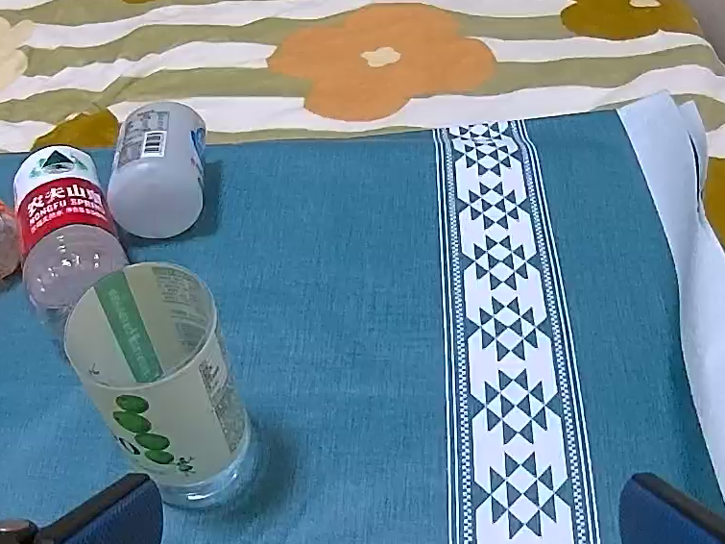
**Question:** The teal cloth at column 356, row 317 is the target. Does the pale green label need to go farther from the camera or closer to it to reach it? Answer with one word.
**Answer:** farther

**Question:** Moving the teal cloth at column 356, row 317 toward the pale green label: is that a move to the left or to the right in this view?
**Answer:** left

